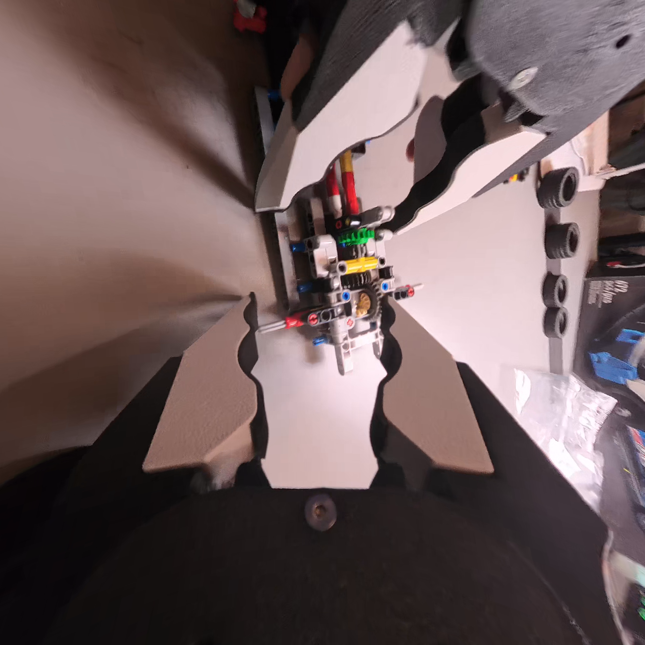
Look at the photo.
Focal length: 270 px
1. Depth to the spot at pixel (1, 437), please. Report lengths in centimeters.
11.0 centimeters
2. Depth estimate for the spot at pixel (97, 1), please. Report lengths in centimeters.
11.3 centimeters
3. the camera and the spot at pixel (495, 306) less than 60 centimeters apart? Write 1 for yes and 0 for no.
1
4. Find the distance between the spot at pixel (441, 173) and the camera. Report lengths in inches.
5.3 inches
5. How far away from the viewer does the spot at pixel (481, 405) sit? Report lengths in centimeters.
7.5 centimeters
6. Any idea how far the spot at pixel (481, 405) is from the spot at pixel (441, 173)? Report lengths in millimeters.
115 millimeters
